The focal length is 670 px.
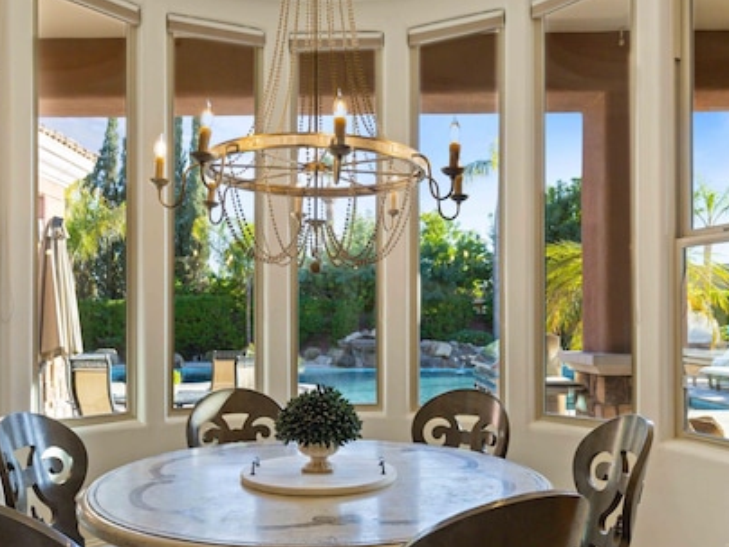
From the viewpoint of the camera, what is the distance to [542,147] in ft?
12.0

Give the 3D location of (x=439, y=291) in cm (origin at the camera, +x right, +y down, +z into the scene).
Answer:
(43, 11, 389)

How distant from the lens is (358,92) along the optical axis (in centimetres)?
400

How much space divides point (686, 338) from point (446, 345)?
4.20ft

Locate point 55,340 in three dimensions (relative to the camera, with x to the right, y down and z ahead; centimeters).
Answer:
(-154, 33, 324)

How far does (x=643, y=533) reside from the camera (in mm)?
3040

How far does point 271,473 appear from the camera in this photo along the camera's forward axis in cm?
209

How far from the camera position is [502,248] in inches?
146

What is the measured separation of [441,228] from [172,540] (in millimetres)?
2676

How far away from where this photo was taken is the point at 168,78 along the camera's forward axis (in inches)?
147

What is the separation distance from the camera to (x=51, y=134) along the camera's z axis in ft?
11.0

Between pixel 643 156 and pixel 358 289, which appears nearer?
pixel 643 156

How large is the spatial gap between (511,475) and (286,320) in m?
1.96

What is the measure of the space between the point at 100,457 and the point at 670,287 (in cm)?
286

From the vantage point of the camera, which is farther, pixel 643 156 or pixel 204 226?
pixel 204 226

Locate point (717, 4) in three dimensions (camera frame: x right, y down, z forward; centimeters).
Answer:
(150, -114, 300)

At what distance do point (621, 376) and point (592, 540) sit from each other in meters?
1.31

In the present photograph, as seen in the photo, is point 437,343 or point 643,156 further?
point 437,343

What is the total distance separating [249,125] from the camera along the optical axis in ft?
13.0

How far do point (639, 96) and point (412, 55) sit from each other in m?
1.33

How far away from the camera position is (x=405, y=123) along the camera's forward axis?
393 cm
